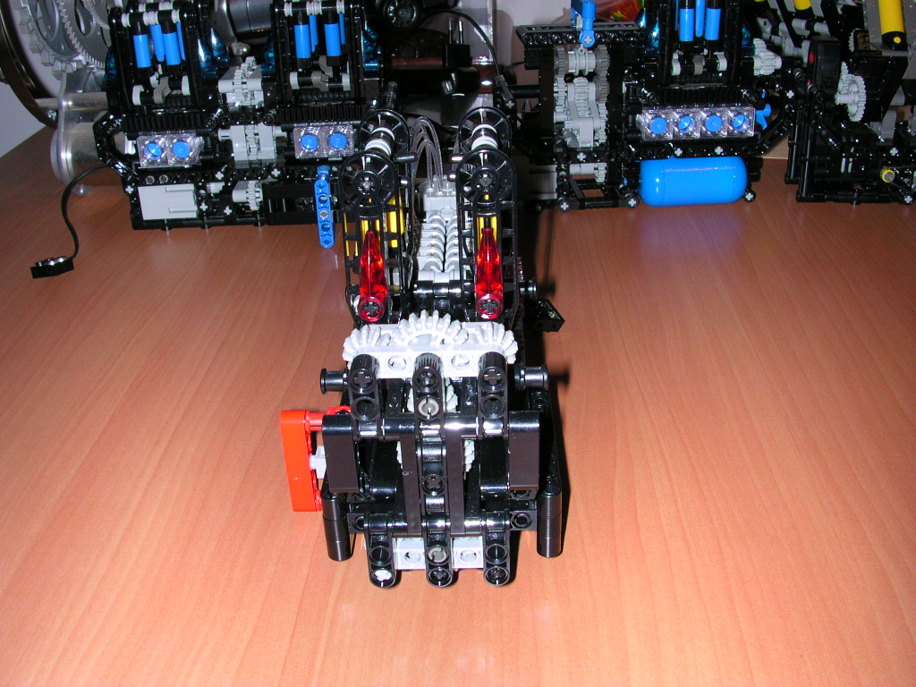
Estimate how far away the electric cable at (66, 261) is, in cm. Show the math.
Edge pixels: (96, 164), (48, 277)
Real size ~ 6.9 cm
Apparent size = sqrt((96 - 48)**2 + (277 - 164)**2) = 123 px
Focal length ~ 980 px
Depth = focal length * real size / apparent size = 980 * 6.9 / 123 = 55.0 cm
